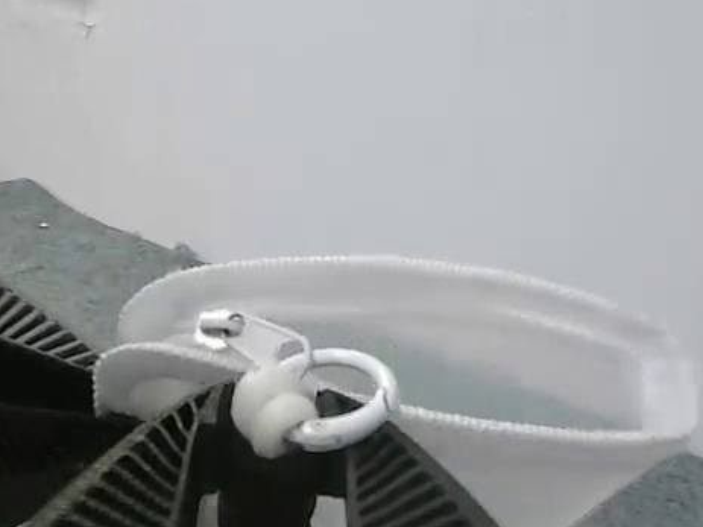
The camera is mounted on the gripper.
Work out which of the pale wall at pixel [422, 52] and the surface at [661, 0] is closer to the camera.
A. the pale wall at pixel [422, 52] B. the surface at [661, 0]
B. the surface at [661, 0]
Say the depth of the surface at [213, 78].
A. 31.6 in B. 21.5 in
B. 21.5 in
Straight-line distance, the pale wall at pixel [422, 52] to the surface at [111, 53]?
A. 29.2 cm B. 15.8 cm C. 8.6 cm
A. 29.2 cm
